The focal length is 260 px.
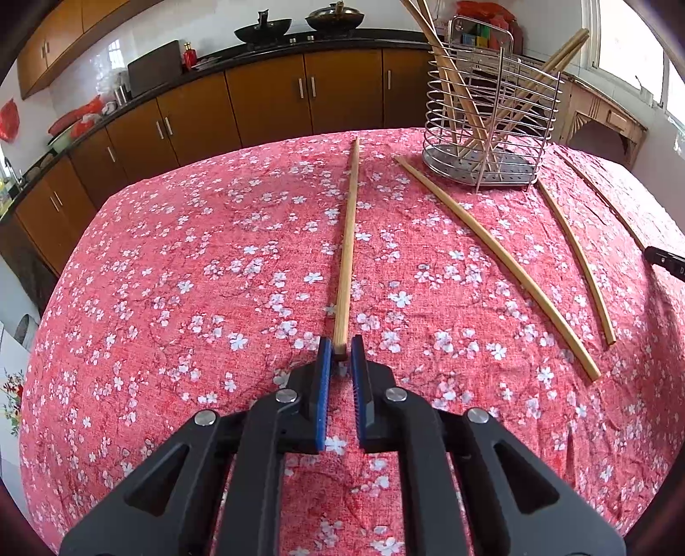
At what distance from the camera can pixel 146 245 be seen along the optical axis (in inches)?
7.74

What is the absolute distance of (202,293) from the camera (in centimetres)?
15.7

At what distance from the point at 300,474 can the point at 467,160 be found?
0.29 meters

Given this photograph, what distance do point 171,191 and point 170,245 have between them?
112 mm

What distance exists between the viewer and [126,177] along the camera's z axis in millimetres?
1081

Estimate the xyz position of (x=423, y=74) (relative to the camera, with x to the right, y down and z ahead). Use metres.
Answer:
(0.420, -1.050, 1.017)

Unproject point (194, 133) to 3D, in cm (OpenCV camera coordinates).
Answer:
(-75.3, -73.9, 104.5)

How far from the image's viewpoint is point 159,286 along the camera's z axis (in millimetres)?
164

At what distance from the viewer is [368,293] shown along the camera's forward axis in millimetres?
151

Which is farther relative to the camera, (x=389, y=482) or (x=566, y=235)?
(x=566, y=235)

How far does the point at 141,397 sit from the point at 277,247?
136 mm

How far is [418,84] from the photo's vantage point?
106.1 cm

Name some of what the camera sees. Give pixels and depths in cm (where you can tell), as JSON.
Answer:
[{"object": "worktop", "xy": [171, 278], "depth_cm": 16.7}, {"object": "wire rack", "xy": [490, 115]}]

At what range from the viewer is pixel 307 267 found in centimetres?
16.6

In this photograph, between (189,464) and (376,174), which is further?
(376,174)

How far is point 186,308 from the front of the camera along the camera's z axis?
0.15 metres

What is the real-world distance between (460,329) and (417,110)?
145.4 centimetres

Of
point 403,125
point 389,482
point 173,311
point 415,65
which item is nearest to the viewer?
point 389,482
